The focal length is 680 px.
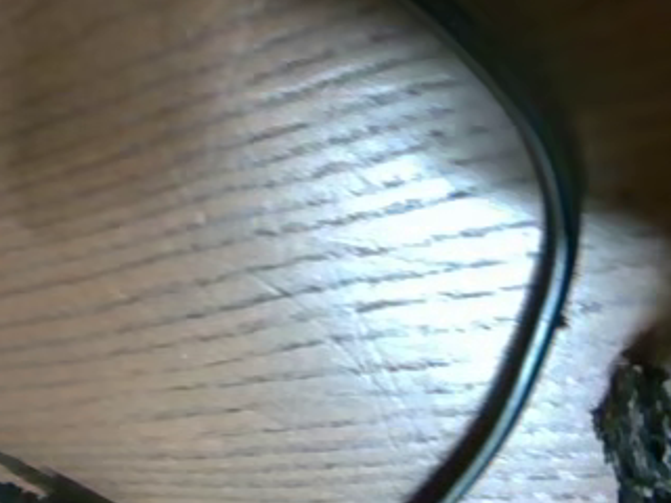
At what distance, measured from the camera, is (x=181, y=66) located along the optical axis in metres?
0.087

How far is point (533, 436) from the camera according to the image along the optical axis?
0.110 m

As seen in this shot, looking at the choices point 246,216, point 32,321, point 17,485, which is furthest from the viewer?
point 17,485

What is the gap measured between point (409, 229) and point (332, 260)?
1.3cm

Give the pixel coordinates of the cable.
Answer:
(548, 223)

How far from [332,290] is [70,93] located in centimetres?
4.8

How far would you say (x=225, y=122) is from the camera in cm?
9.0

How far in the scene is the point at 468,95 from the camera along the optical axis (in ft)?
0.269

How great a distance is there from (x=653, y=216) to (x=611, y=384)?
0.088 feet

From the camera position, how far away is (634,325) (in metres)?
0.096

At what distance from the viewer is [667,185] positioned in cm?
8.4

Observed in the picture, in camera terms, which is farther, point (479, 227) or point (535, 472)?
point (535, 472)

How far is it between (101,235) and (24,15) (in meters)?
0.036

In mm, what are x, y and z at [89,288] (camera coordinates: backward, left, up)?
(-113, 42, -6)

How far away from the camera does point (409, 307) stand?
0.101 m

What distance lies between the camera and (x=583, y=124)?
8.2 cm

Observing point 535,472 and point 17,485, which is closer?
point 535,472

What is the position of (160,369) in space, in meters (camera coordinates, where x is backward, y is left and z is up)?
(-0.120, 0.031, -0.021)
